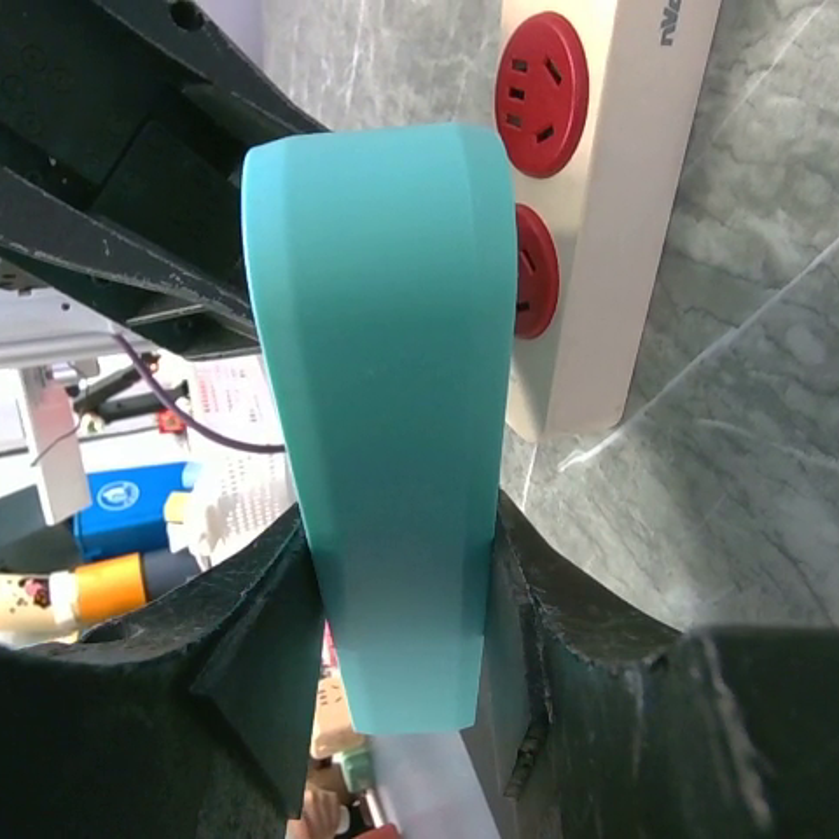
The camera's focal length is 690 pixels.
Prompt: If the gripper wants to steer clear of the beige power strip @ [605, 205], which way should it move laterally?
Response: Left

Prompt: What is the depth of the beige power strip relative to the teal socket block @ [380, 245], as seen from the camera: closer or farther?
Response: Farther

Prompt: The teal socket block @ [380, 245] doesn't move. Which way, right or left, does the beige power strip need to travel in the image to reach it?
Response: Left

